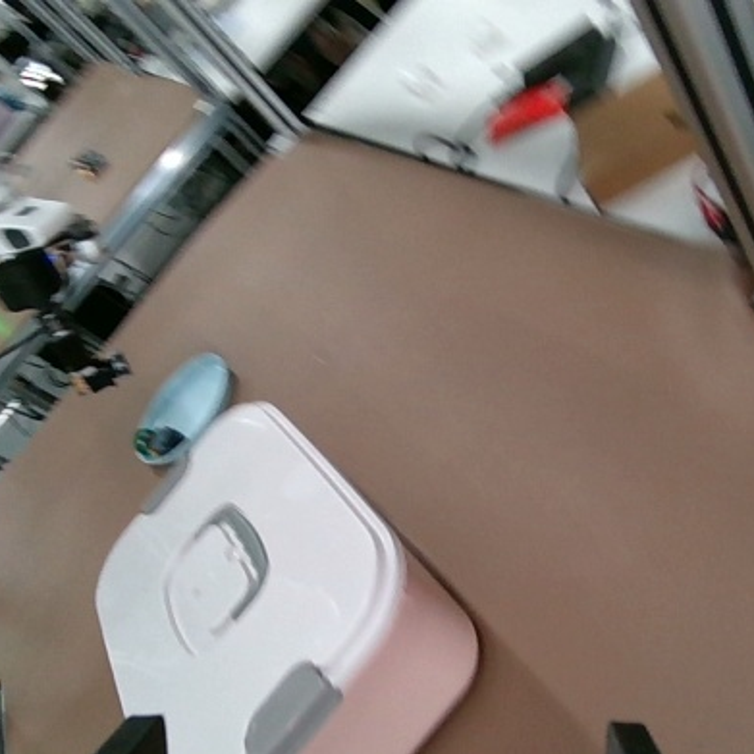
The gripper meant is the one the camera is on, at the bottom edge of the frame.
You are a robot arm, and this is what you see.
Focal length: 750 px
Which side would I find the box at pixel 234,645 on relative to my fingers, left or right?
left
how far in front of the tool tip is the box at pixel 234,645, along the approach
Roughly 33 cm.
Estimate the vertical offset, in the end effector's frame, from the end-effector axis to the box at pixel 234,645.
10 cm down.
